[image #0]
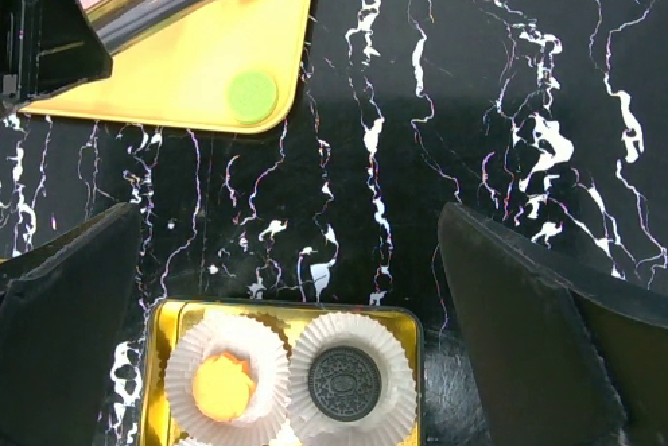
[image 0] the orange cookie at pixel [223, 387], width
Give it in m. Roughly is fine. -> about 0.04 m
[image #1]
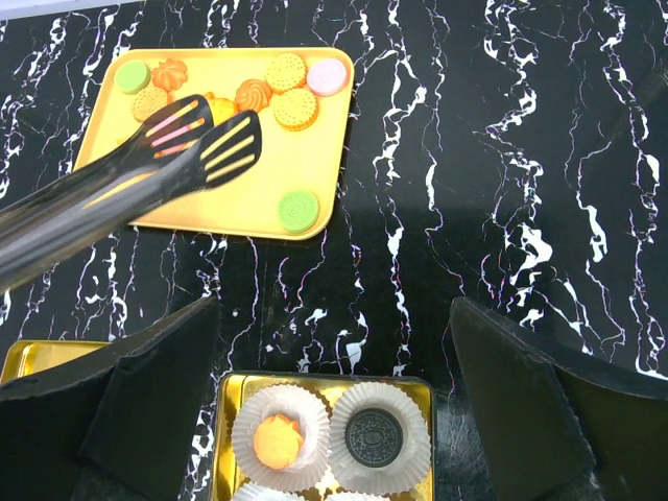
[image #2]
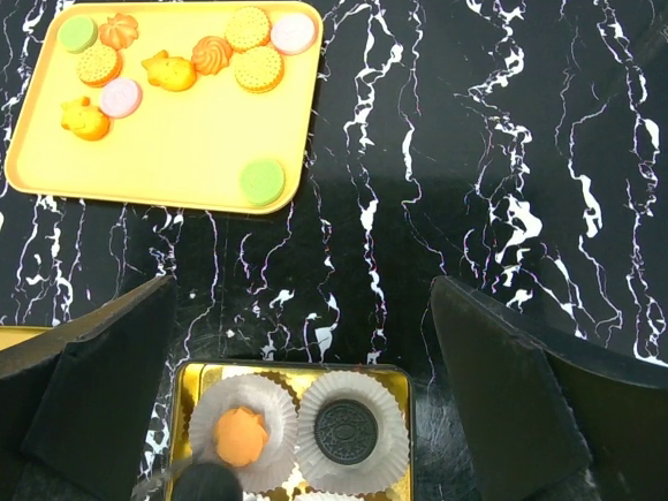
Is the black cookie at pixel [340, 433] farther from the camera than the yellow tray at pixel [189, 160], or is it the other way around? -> the yellow tray
